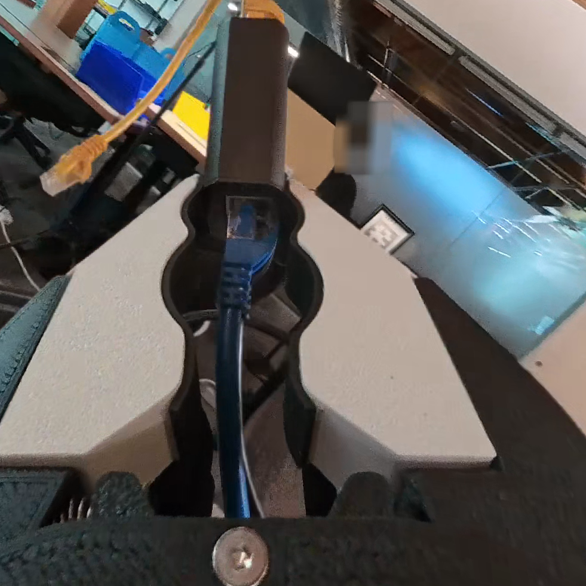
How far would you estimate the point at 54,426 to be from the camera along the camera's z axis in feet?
0.22

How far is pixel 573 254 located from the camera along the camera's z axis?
12.414ft

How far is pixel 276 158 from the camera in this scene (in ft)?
0.39

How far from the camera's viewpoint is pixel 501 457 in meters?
0.07

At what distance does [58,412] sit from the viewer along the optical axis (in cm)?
6.9

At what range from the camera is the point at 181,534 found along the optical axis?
5.5 cm

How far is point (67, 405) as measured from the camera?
2.77 inches
